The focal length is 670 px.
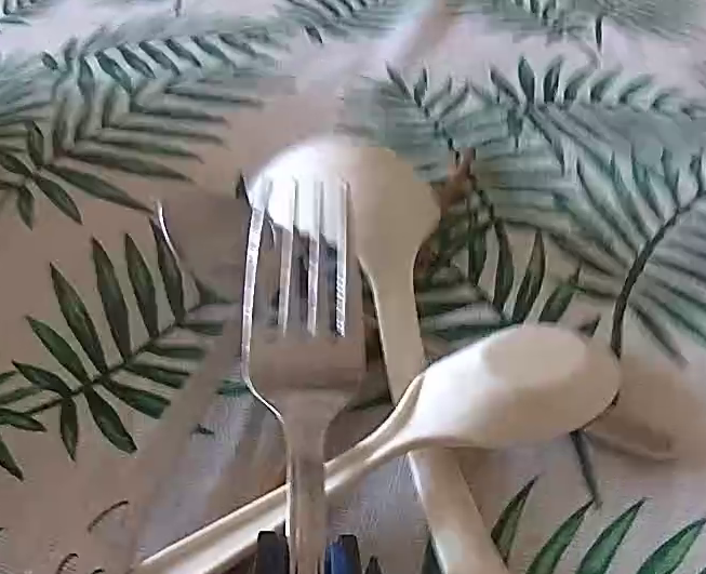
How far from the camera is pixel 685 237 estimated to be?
201 mm

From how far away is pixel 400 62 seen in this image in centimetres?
27.1

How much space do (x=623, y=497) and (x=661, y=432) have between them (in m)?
0.022

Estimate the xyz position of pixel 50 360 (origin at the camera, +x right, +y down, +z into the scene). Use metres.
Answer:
(-0.081, 0.018, 0.166)

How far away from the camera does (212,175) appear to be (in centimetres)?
21.8

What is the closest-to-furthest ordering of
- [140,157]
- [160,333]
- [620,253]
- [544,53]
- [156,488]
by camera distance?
[156,488] < [160,333] < [620,253] < [140,157] < [544,53]

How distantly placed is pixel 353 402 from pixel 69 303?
3.48 inches

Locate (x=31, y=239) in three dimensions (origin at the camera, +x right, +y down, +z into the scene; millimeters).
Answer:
(-104, -18, 200)

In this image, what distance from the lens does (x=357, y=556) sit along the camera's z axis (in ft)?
0.357

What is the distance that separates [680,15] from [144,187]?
1.029ft

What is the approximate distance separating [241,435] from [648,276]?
127mm

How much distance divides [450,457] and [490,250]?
0.237ft

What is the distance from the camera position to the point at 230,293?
181 mm

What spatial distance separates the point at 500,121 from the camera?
0.788 ft

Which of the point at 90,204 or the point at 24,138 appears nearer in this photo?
the point at 90,204

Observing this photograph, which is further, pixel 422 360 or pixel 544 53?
pixel 544 53

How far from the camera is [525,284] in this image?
0.184 meters

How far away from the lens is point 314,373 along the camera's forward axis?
147 millimetres

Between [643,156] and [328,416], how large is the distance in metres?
0.164

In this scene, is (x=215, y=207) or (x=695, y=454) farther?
(x=215, y=207)

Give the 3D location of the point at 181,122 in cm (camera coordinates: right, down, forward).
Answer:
(-6.3, -6.3, 24.1)

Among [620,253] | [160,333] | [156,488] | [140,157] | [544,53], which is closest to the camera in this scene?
[156,488]

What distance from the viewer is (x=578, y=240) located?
197 mm
